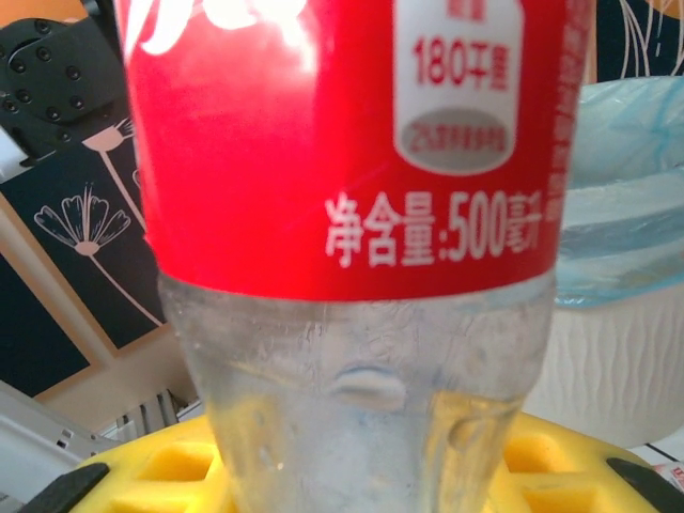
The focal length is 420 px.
Operator: From this vantage point, how far off is the spot at pixel (27, 111)? (Unit: mm) Format: JSON
Robot: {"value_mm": 211}
Operator: I'm trying to figure out if the spot at pixel (528, 91) or the spot at pixel (655, 151) is closer to the camera. Which? Format: JSON
Robot: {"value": "spot at pixel (528, 91)"}
Operator: Which of these is closer to the viewer: the spot at pixel (623, 32) or the spot at pixel (595, 281)? Format: JSON
Robot: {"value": "spot at pixel (595, 281)"}
Operator: Can you tell me which is farther away, the spot at pixel (31, 324) or the spot at pixel (553, 310)? Format: JSON
Robot: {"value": "spot at pixel (31, 324)"}
Operator: Between the spot at pixel (27, 111) and the spot at pixel (528, 91), how far is it? (Unit: mm) Format: JSON
Robot: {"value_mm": 246}
